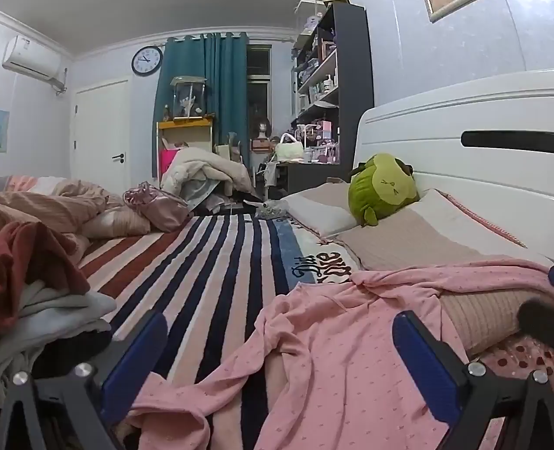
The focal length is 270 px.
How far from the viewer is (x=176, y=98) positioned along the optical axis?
2.651m

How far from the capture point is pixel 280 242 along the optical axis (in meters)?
0.961

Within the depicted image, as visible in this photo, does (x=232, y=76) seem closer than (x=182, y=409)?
No

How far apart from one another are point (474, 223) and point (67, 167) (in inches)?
155.65

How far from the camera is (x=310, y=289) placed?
58.3cm

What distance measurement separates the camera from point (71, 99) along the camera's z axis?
8.144 ft

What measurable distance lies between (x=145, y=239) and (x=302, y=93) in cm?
221.2

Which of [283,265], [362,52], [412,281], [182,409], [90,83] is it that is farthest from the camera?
[90,83]

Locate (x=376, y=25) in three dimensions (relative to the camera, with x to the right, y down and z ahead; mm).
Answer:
(657, -1348, 1329)

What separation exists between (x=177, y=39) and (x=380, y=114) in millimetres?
2745

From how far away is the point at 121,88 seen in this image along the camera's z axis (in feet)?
8.590

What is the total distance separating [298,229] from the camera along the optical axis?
44.57 inches

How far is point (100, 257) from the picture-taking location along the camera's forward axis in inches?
30.15

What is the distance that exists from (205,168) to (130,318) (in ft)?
5.062

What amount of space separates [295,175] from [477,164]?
1093mm

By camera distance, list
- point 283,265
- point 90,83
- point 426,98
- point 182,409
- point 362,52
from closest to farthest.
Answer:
point 182,409 < point 283,265 < point 426,98 < point 362,52 < point 90,83

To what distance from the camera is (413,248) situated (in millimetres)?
599

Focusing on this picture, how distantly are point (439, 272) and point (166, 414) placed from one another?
45.0 centimetres

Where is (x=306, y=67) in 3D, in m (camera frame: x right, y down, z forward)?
(0.270, -1.507, 2.230)

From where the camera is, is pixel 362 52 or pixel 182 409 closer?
pixel 182 409

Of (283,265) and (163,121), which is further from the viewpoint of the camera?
(163,121)

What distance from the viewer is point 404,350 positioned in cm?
9.7

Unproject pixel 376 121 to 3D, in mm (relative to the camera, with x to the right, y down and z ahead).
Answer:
(550, -578, 1336)
